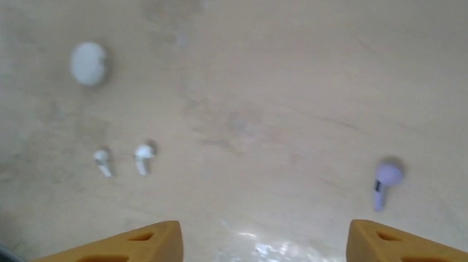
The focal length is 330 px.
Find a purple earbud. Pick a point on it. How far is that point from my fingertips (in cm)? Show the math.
Where the fingertips would meet: pixel (265, 235), depth ≈ 9.4 cm
Purple earbud: pixel (391, 173), depth ≈ 21.1 cm
Forward = object depth - fingertip depth = 21.1 - 9.4 = 11.7 cm
Right of the fingertips ≈ 8.3 cm
Down from the fingertips ≈ 0.3 cm
Straight-line distance = √(forward² + right² + down²) = √(11.7² + 8.3² + 0.3²) = 14.3 cm
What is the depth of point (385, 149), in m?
0.221
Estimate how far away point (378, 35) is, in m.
0.224
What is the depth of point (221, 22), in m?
0.293
